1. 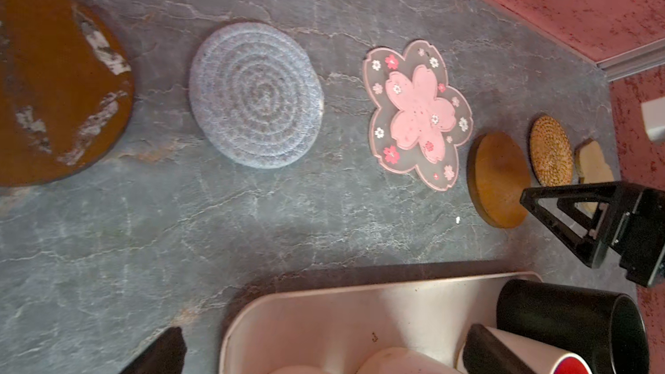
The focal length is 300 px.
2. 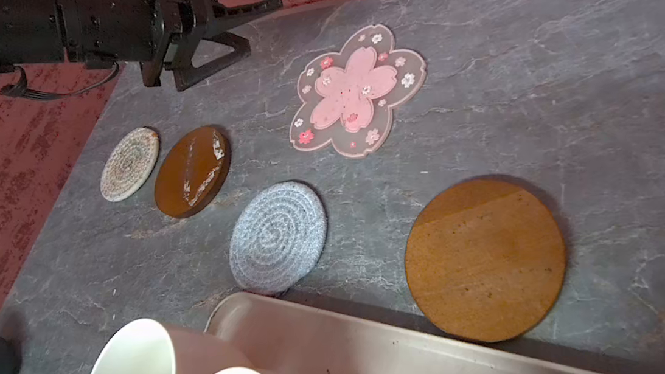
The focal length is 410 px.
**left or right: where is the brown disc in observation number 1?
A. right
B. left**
B

